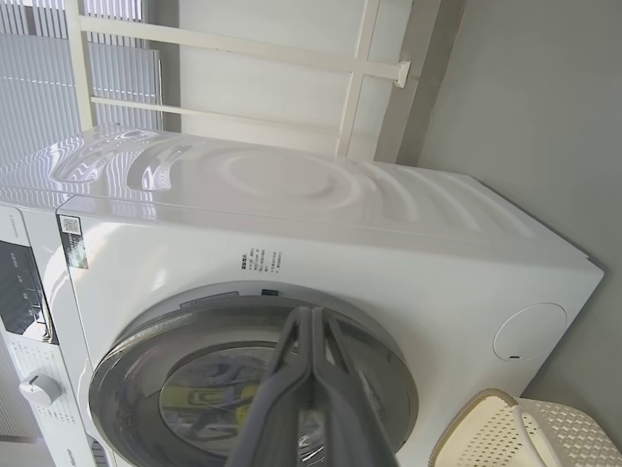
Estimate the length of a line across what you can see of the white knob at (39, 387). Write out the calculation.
Physical span ≈ 5.1 cm
Edge pixels: (28, 376), (54, 402)
Span in the image = √((54 − 28)² + (402 − 376)²) = 37 px
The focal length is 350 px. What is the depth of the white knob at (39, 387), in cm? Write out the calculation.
Depth = focal length × physical span ÷ span in the image = 350 × 5.1 ÷ 37 = 48.2 cm
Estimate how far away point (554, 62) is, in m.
0.564
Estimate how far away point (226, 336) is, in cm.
40.4
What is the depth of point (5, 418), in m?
1.761
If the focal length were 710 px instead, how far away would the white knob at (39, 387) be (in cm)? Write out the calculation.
Depth = focal length × physical span ÷ span in the image = 710 × 5.1 ÷ 37 = 97.9 cm
